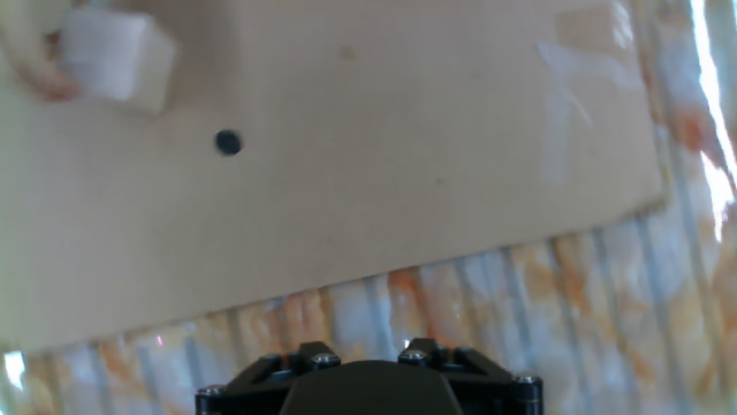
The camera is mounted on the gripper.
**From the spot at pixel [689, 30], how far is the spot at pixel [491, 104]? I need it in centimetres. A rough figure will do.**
19 cm.

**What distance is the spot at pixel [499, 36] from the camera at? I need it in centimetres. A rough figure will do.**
44 cm.

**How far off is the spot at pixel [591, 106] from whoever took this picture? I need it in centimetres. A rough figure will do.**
44 cm.

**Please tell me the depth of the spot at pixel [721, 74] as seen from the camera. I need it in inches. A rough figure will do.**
18 in.

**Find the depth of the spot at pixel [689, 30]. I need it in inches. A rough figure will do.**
18 in.

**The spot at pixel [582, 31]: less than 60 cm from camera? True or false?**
True.

